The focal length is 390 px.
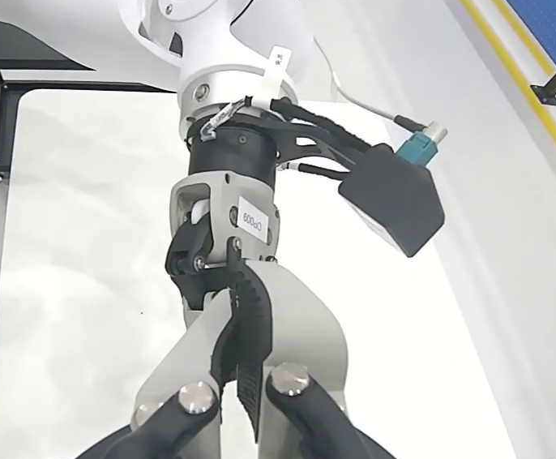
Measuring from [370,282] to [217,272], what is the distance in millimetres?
356

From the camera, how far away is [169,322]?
17.32 inches

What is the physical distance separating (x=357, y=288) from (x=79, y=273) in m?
0.35

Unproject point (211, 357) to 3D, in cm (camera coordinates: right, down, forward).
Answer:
(-1.7, 3.2, 9.4)

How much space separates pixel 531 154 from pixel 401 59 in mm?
670

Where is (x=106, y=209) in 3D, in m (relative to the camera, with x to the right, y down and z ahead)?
(-0.220, -0.022, 0.490)

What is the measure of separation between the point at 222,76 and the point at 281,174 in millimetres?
372

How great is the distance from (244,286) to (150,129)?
52.1 centimetres

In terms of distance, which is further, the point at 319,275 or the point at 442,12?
the point at 442,12

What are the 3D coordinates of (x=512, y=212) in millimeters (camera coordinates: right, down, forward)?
(848, -56, 1471)

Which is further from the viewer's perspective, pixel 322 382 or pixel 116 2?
pixel 116 2

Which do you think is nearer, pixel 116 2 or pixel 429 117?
pixel 116 2

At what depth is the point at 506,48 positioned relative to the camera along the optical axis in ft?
6.46

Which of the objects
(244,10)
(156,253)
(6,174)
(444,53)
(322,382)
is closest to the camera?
(322,382)

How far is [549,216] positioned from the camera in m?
1.50

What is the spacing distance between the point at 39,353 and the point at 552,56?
7.465 feet

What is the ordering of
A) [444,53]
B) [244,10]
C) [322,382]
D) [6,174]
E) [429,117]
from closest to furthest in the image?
1. [322,382]
2. [244,10]
3. [6,174]
4. [429,117]
5. [444,53]

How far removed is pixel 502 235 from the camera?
1400 millimetres

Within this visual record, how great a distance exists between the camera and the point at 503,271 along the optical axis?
1.33 m

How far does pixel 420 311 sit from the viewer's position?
1.729 feet

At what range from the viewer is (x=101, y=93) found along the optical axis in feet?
1.92

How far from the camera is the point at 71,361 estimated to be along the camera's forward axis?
0.39m

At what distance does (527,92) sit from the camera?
185.7 cm
